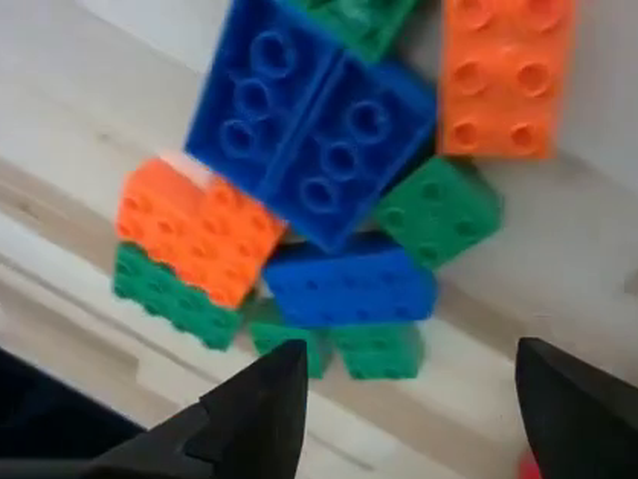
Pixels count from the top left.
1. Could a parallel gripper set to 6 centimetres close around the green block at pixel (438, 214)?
yes
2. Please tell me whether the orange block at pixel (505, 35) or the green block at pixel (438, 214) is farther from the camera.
The green block.
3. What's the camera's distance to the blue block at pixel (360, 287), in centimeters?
Looks like 18.4 centimetres.
